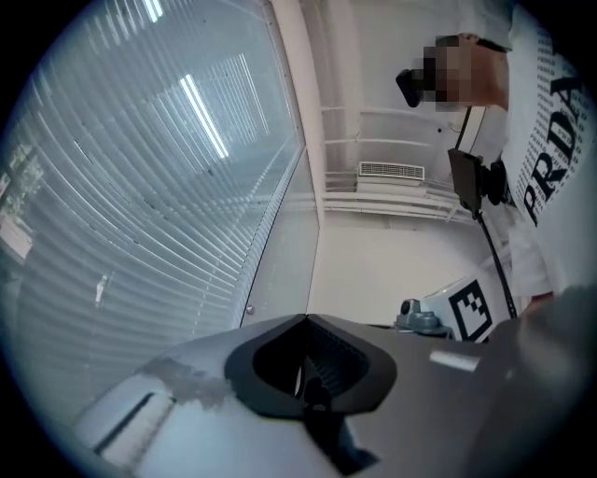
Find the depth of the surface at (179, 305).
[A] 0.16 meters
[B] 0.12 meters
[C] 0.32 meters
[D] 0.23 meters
[D] 0.23 meters
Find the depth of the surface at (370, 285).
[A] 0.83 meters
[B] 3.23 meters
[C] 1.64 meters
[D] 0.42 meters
[C] 1.64 meters
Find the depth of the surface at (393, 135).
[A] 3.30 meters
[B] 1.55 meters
[B] 1.55 meters
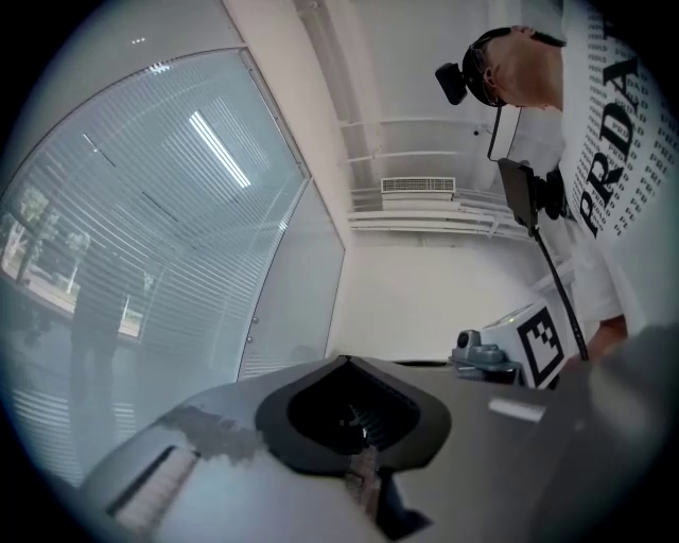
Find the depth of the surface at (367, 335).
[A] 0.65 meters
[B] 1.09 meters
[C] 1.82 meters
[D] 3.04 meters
[C] 1.82 meters
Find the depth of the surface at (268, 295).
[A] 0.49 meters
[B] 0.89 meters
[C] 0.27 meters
[B] 0.89 meters
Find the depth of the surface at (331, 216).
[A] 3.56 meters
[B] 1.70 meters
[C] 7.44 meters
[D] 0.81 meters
[B] 1.70 meters
